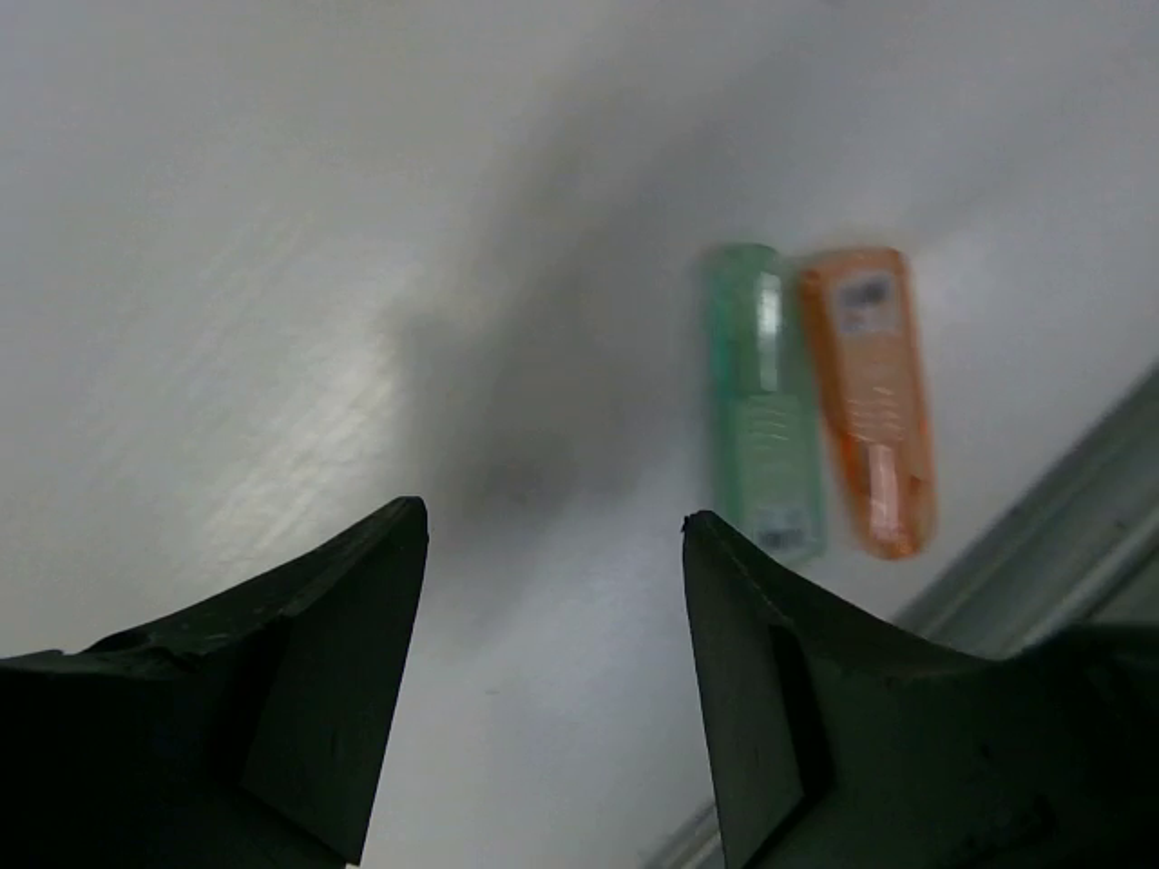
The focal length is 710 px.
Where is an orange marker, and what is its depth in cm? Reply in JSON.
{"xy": [855, 290], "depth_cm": 17.6}
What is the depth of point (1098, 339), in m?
0.198
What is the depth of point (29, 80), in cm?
16.1
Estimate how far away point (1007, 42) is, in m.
0.178
